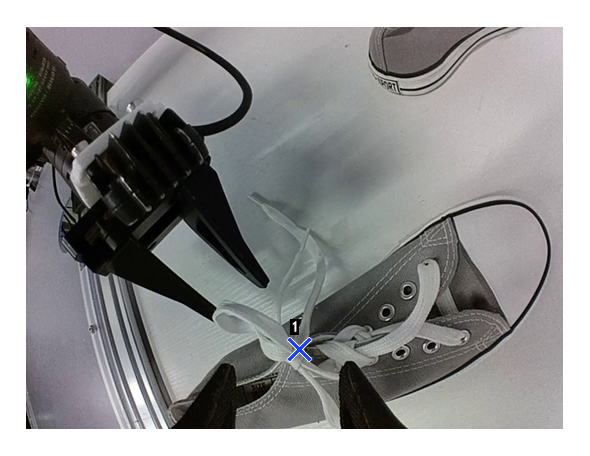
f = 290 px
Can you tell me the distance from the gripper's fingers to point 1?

around 3.3 cm

